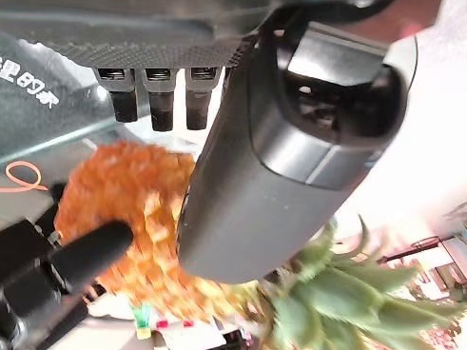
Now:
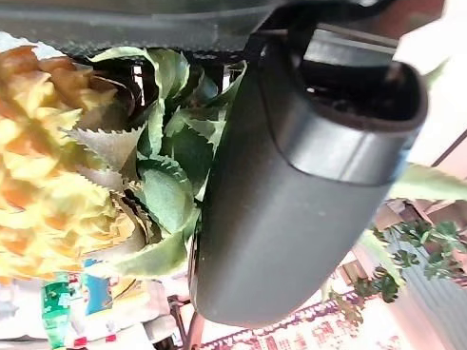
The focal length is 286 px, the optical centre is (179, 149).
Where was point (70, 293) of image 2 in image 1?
hidden
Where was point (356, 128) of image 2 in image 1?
moved
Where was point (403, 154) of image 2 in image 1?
on the gripper
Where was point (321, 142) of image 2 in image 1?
moved
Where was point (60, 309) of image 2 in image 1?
hidden
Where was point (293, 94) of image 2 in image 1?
on the gripper
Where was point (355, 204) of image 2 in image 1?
on the gripper
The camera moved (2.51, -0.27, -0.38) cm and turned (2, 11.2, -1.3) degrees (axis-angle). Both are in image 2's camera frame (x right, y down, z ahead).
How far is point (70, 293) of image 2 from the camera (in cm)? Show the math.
In image 1: hidden, so can't triangulate
Depth ≈ 66.6 cm
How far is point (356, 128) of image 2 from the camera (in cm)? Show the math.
In image 1: it moved, so can't triangulate
Depth ≈ 4.6 cm
